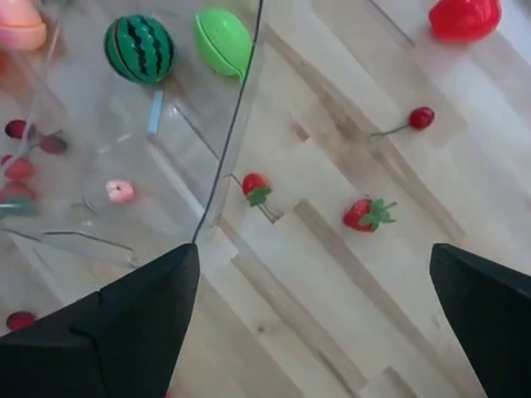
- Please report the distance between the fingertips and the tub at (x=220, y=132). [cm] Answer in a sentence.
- The separation between the fingertips and the tub at (x=220, y=132) measures 29.0 centimeters.
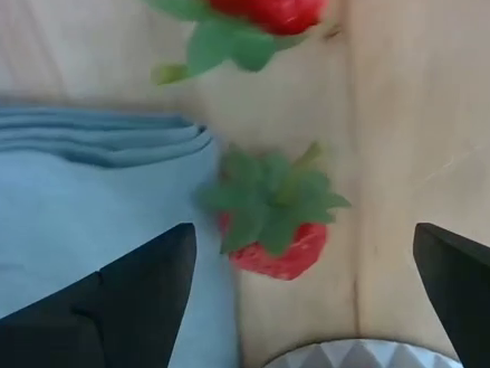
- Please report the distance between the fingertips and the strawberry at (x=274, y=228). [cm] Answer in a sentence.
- The separation between the fingertips and the strawberry at (x=274, y=228) measures 1.5 centimeters.
